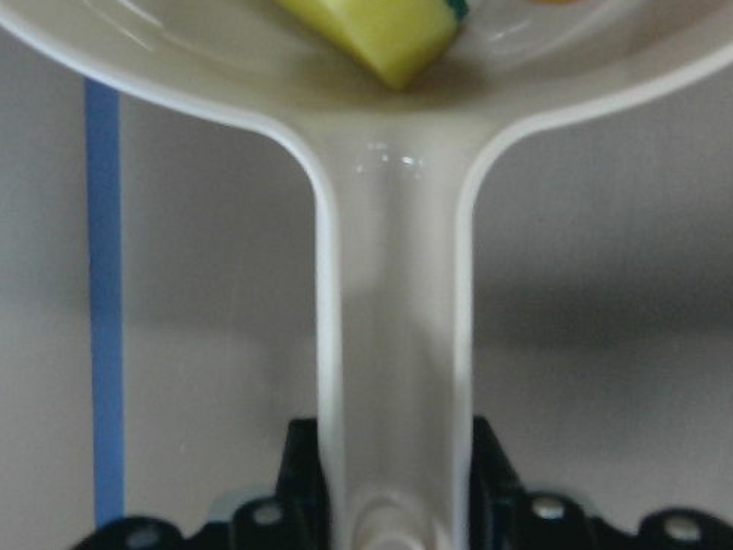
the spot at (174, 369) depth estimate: 8.7 inches
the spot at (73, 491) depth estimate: 9.0 inches
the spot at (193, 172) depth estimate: 8.0 inches
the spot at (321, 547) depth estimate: 5.2 inches
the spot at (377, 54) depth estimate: 6.5 inches
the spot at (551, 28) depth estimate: 7.2 inches
